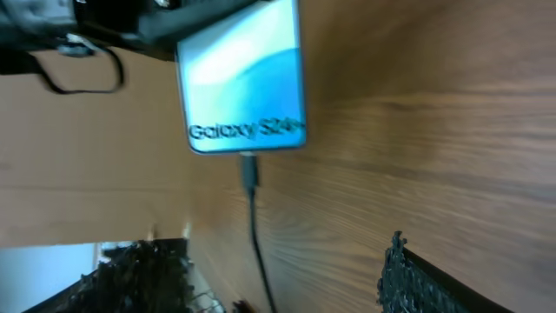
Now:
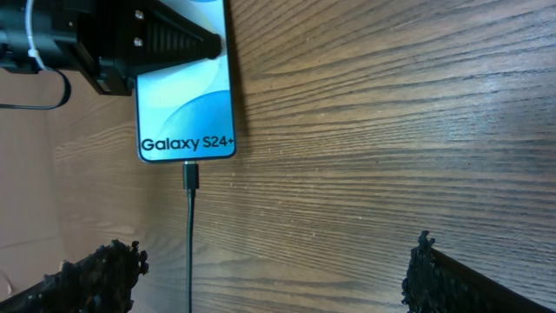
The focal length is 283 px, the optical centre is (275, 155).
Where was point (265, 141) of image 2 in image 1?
[438, 153]
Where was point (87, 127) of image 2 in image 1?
hidden
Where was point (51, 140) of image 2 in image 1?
hidden
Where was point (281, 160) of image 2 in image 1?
[453, 175]
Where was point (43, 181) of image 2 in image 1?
[186, 145]
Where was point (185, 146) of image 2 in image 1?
moved
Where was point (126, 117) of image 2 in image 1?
hidden
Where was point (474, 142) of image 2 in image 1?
out of view
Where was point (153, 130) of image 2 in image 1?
moved
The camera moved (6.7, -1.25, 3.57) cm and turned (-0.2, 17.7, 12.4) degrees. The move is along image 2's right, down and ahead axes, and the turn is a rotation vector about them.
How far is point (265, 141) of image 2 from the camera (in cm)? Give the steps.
Same point in image 1: (438, 153)
Lens distortion: small
Without the rotation = (438, 153) rotated by (0.2, -17.7, -12.4) degrees = (333, 130)
Disparity in x = 333 − 265 = 68 px
Pixels from centre = 333 − 275 = 58 px
Depth = (focal length × move right − pixels from centre × move ahead) ÷ disparity = (283 × 6.7 − 58 × 3.57) ÷ 68 = (1896.1 − 207.06) ÷ 68 = 1689.04 ÷ 68 = 24.8 cm
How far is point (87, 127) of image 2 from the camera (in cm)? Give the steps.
Same point in image 1: hidden, so can't triangulate
Depth by eye ≈ 53.4 cm
